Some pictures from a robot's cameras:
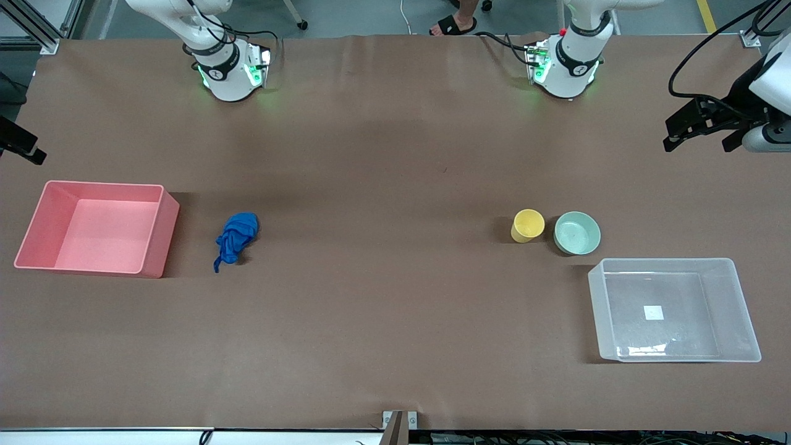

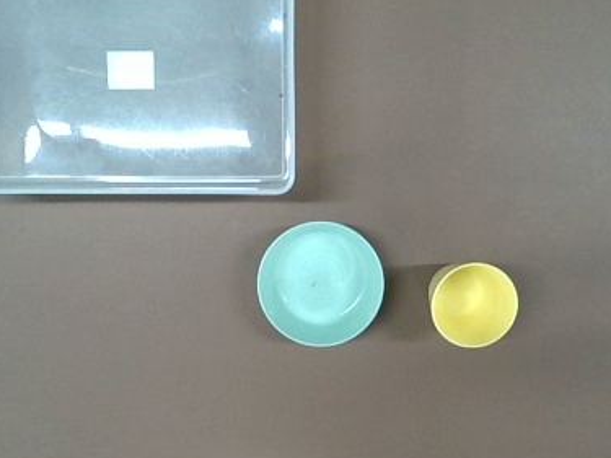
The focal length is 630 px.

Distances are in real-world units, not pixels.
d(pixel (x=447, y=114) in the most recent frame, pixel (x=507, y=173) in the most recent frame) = 8 centimetres
